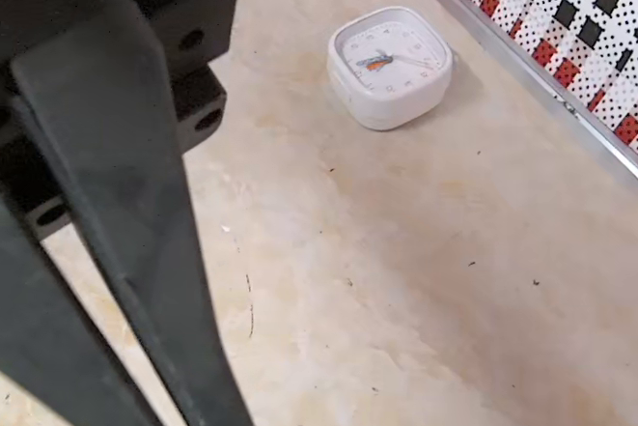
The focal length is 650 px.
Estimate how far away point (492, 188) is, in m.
0.526
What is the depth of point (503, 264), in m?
0.486
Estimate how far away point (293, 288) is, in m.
0.461
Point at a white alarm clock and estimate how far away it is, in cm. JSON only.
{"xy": [391, 57], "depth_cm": 54.8}
